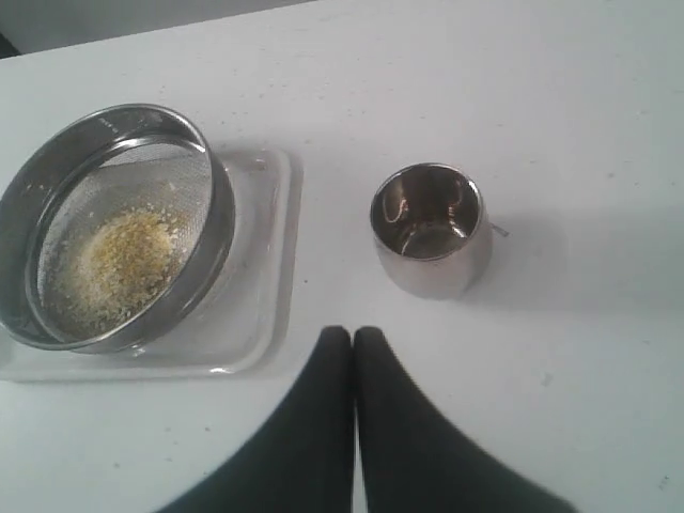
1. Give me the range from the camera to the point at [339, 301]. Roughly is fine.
around 39 centimetres
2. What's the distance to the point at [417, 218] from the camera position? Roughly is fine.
around 37 centimetres
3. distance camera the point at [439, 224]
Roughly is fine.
around 38 centimetres
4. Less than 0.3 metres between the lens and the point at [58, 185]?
nope
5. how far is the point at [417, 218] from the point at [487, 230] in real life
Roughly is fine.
around 6 centimetres
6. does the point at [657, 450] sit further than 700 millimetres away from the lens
nope
